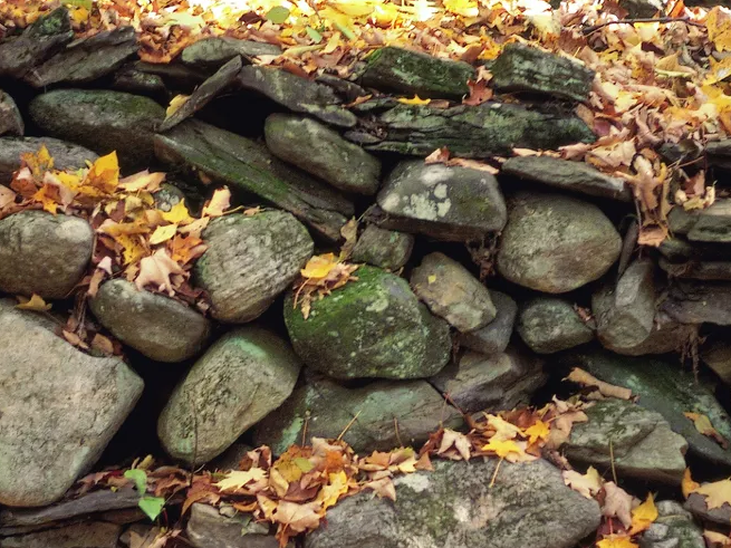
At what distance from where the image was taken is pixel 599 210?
4.33m

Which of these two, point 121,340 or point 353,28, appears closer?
point 121,340

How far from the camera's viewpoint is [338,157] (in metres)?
4.38

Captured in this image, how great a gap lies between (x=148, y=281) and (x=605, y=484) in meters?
2.40

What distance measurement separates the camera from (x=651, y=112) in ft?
15.1

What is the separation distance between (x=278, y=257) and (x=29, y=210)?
1.29 metres

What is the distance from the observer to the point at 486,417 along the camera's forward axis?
13.5 feet

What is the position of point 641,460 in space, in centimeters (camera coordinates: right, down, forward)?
(131, 89, 392)

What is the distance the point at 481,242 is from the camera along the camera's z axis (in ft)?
14.2

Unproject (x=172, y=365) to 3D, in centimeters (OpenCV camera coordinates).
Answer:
(-105, 50, 436)

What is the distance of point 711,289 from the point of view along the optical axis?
13.8 ft

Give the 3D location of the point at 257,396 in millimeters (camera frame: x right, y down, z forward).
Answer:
(-546, 619, 4044)

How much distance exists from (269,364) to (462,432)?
1037 mm

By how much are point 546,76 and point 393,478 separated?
2303 millimetres

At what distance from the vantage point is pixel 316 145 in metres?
4.35

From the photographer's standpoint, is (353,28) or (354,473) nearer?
(354,473)

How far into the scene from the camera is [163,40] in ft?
15.4

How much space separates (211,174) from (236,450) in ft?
4.87

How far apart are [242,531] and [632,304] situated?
2207mm

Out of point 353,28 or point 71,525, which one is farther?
point 353,28

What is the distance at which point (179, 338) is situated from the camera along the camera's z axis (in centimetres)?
402
